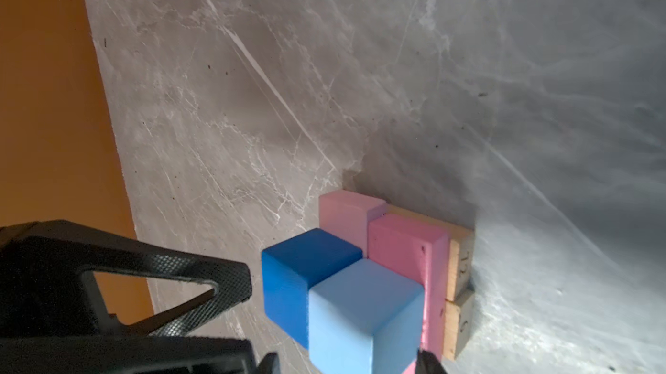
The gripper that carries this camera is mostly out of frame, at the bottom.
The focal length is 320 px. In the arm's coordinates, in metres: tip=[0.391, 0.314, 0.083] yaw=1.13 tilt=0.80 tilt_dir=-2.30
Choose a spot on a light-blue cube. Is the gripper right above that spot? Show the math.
Light-blue cube: pixel (366, 303)
Going straight down, the gripper lands at: (361, 356)
Offset right in the image ≈ -0.006 m
Offset up in the image ≈ 0.010 m
Image right, in the arm's axes = (cos(yaw), sin(yaw)) = (cos(1.13), sin(1.13)) = (0.427, 0.904)
Image up, in the arm's axes = (-sin(yaw), cos(yaw)) = (-0.904, 0.427)
Move = offset right · image right + offset up · image up = -0.006 · (0.427, 0.904) + 0.010 · (-0.904, 0.427) = (-0.012, -0.001) m
New position = tip + move = (0.391, 0.314) + (-0.012, -0.001) = (0.379, 0.313) m
Length of the move = √((-0.012)² + (-0.001)²) = 0.012 m
Lined up (within 0.02 m)? 0.012 < 0.02, so yes
